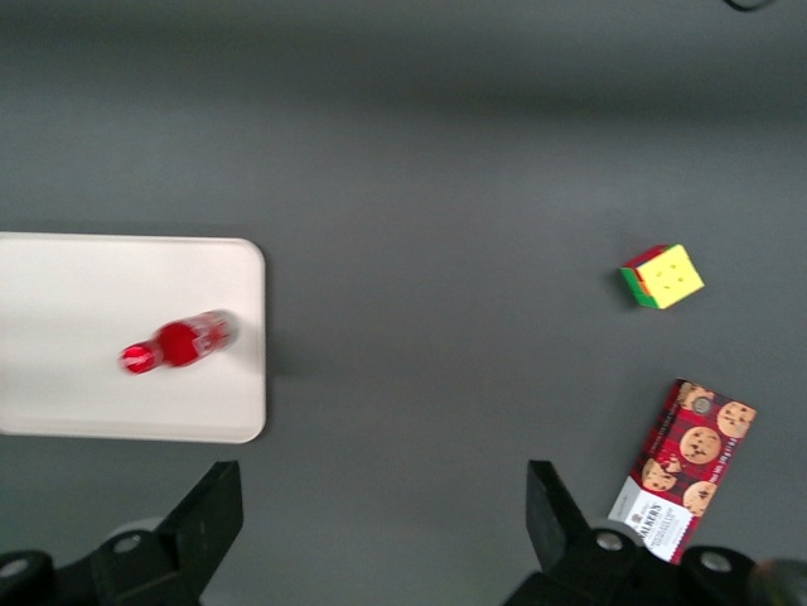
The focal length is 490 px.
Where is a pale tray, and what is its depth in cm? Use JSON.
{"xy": [82, 297], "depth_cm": 63.6}
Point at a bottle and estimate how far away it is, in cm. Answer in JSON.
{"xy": [183, 341], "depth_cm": 49.5}
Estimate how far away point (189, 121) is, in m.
0.609
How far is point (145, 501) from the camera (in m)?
0.667
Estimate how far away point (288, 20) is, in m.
0.593
